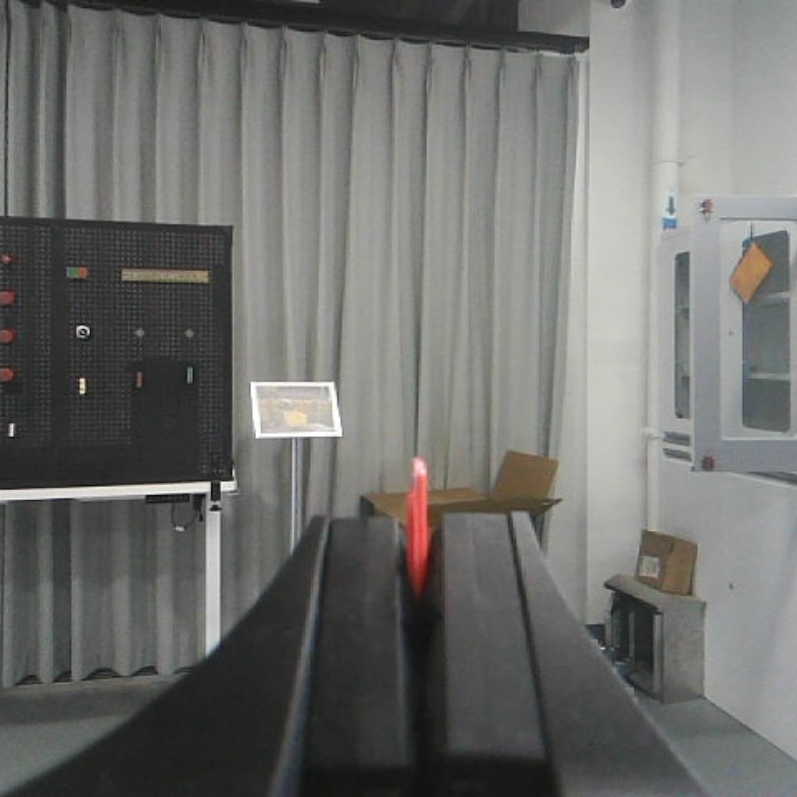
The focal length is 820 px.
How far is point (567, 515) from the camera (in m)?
3.419
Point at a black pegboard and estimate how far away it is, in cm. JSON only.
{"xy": [68, 341], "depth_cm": 234.2}
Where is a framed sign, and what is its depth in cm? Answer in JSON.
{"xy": [288, 407], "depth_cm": 271.0}
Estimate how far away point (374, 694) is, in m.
0.079
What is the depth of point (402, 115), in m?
3.282
